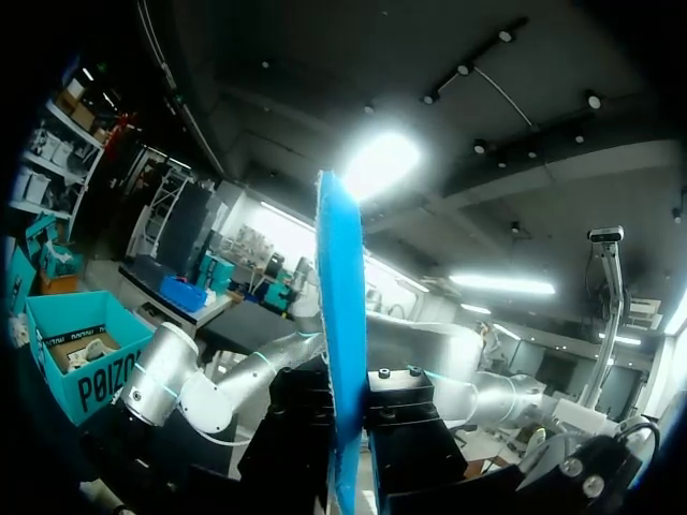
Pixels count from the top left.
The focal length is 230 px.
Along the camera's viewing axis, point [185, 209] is 1515 millimetres out.
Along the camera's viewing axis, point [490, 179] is 1886 millimetres out.
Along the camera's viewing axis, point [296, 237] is 4754 millimetres out.
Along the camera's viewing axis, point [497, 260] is 3694 millimetres out.
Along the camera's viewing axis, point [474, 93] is 1267 millimetres out.
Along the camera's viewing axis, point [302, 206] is 4684 millimetres out.
